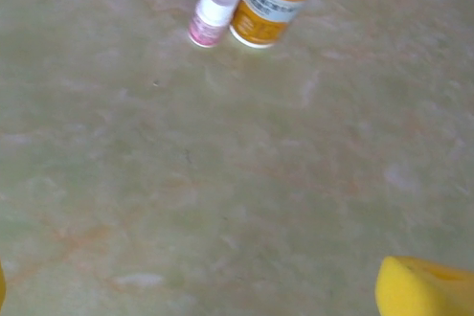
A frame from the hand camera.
Please estimate the fingertips' distance from the orange label at (262,25). Answer in a sentence. The separation between the fingertips and the orange label at (262,25) measures 23.8 cm.
Please estimate the fingertips' distance from the pink label at (208,32). Answer in a sentence. The separation between the fingertips and the pink label at (208,32) measures 22.8 cm.
